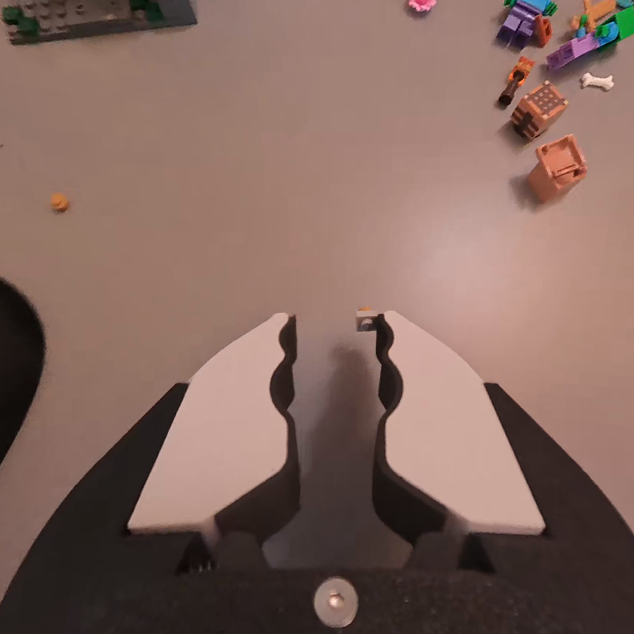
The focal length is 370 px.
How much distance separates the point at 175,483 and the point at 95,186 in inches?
6.87

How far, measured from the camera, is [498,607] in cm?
4.5

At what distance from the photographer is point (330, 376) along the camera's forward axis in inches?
6.46

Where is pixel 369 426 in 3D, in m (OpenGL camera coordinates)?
(0.023, -0.049, -0.158)

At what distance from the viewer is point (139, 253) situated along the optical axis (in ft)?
0.60

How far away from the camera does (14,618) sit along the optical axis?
0.166 ft

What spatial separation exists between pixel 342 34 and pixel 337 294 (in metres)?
0.14

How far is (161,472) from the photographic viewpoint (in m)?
0.07

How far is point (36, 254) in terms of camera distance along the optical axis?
18.4 cm

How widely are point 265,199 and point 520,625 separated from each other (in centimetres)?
17.9

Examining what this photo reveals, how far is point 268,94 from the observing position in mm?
201

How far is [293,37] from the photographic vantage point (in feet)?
0.68

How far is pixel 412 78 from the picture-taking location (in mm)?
200

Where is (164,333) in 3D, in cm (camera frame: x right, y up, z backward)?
(-6.9, -0.8, -17.2)

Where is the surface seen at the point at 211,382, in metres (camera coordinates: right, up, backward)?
(-0.026, -0.017, -0.094)
